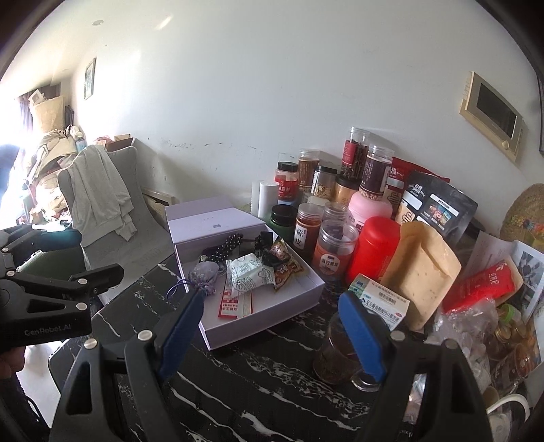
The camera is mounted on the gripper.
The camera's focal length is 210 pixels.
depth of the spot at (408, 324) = 0.335 m
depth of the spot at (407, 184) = 0.421 m
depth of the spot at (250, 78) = 0.543 m
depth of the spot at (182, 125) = 0.752 m
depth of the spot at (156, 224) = 0.991 m
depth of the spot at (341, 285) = 0.443 m
